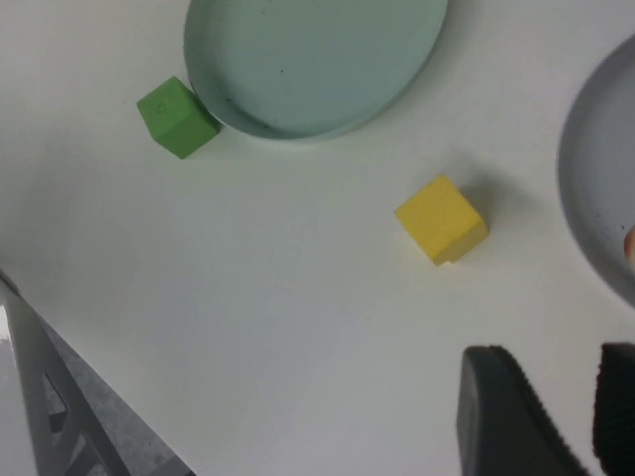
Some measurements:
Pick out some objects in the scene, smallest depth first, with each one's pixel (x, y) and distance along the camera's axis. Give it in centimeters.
yellow cube: [439, 218]; 32.4 cm
green cube: [174, 117]; 40.4 cm

